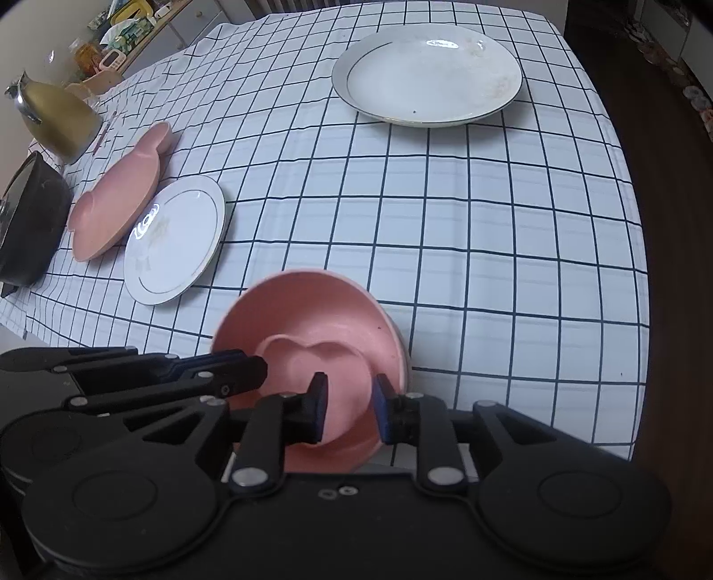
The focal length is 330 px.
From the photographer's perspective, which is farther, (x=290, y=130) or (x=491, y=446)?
(x=290, y=130)

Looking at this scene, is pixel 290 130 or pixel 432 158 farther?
pixel 290 130

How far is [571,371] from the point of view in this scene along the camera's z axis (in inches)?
8.01

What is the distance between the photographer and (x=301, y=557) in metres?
0.038

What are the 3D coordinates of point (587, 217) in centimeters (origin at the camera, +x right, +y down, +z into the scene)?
(20.7, -7.5, 22.8)

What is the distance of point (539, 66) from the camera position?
28.3cm

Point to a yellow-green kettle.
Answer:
[58, 116]

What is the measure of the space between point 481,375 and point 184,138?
47.1 cm

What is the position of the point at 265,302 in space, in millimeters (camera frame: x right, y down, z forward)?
(-45, 0, 176)

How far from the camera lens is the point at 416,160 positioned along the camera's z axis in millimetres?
283

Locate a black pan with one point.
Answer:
(27, 223)

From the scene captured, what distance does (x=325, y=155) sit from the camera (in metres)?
0.311

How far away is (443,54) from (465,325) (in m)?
0.324

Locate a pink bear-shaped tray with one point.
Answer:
(118,205)

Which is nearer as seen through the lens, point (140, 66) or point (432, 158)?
point (432, 158)

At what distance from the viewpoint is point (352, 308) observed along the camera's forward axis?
169mm

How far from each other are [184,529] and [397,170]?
30.1 cm

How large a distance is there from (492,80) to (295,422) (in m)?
0.373

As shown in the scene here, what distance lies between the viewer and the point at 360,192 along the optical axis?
0.288 m

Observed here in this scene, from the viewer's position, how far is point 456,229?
256mm
